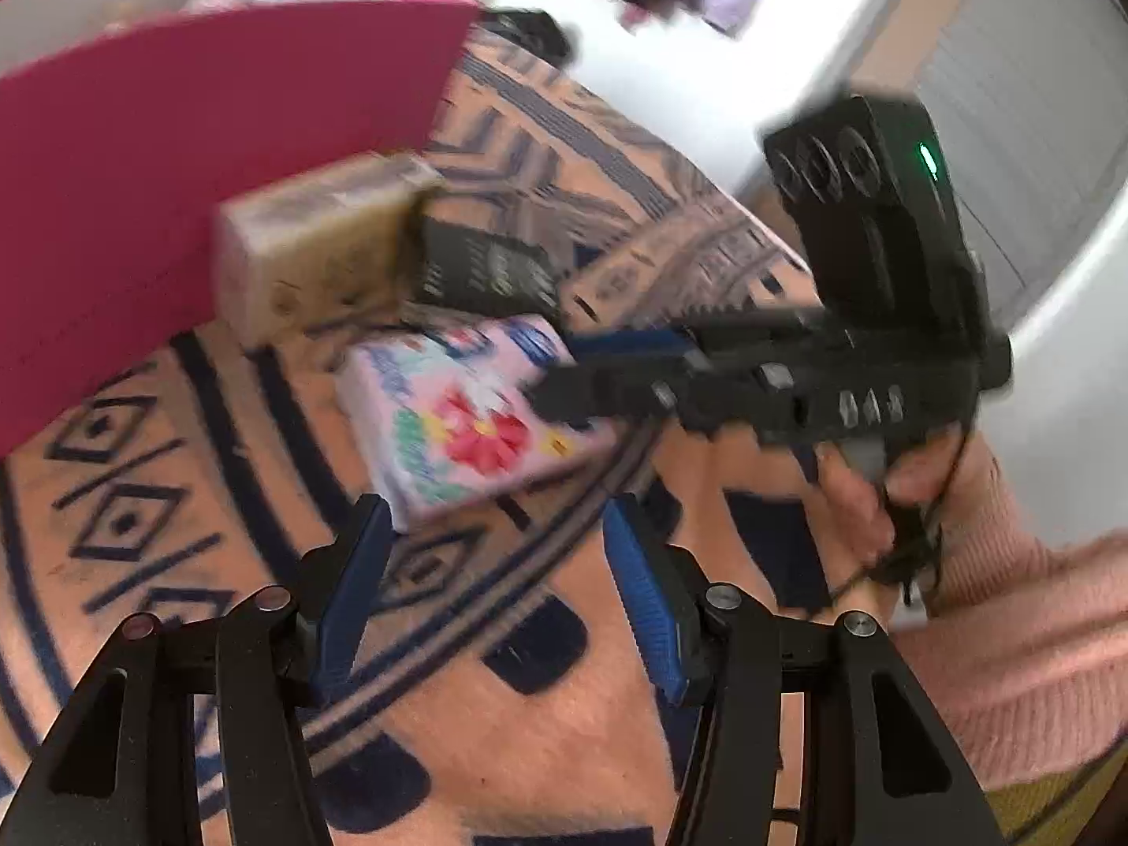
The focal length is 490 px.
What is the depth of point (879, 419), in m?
0.100
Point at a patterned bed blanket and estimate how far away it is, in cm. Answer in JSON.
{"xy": [495, 716], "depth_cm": 11.0}
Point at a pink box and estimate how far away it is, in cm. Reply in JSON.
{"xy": [447, 431], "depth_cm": 12.9}
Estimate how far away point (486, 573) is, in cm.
13.6
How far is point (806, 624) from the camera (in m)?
0.067
